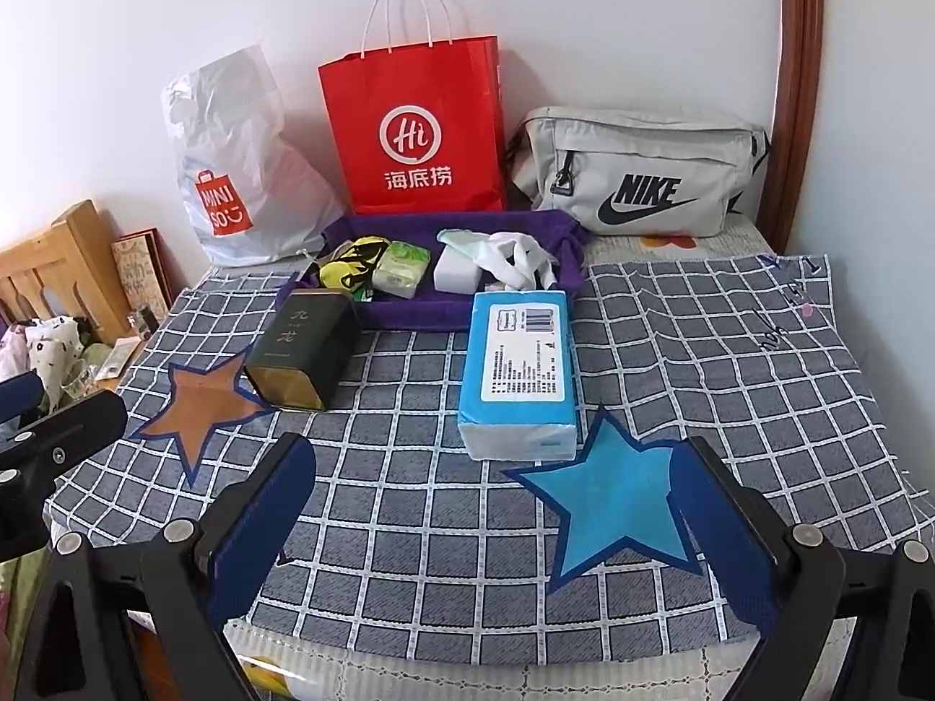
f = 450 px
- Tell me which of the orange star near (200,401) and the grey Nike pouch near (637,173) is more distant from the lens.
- the grey Nike pouch
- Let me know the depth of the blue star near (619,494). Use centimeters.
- approx. 31.6 centimeters
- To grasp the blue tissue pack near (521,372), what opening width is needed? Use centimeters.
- approx. 9.3 centimeters
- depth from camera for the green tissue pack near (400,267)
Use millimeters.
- approx. 532 millimeters
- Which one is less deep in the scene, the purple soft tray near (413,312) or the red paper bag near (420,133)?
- the purple soft tray
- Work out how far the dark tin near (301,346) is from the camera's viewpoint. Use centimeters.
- approx. 39.1 centimeters
